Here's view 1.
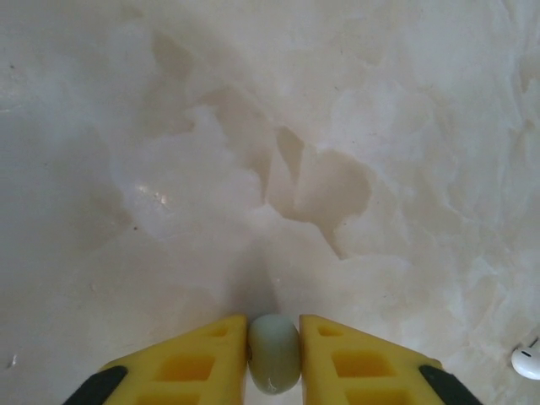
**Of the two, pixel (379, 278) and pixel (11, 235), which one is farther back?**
pixel (379, 278)

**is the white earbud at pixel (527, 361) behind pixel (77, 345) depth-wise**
yes

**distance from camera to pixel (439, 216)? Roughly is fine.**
0.13 metres

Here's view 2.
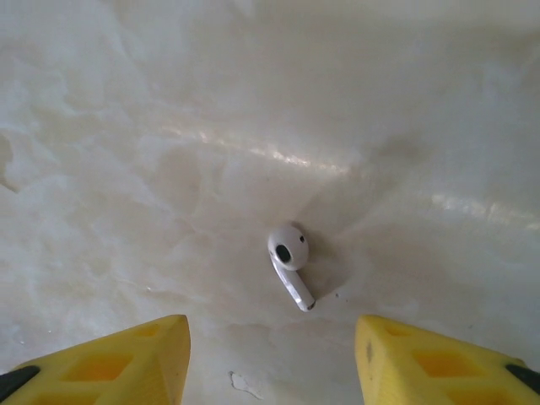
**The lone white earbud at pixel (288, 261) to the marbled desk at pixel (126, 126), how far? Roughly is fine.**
0.08 metres

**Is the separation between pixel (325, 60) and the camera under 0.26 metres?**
yes

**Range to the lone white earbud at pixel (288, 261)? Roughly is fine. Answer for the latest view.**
0.11 metres

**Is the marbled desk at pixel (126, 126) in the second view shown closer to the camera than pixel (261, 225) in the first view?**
no

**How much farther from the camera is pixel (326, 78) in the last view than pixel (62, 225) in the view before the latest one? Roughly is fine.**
0.04 metres

